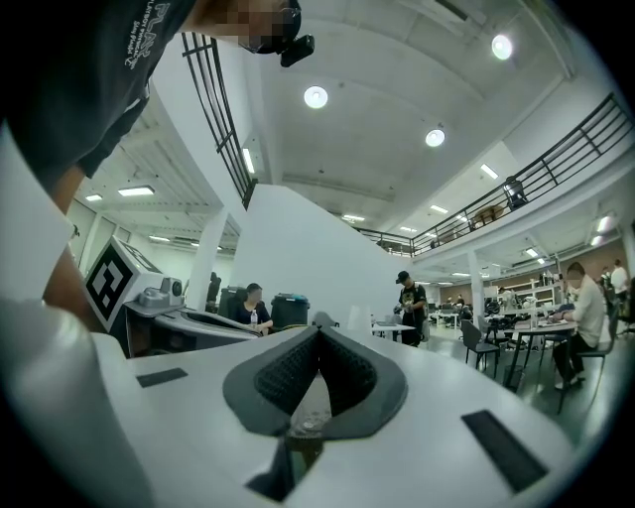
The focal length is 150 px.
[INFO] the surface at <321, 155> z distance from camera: 5125 millimetres.
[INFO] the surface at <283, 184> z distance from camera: 6492 millimetres.
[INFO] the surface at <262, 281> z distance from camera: 2873 millimetres.
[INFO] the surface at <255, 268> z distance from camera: 2922 millimetres.
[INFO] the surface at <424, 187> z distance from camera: 4744 millimetres.
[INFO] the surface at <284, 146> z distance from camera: 4821 millimetres.
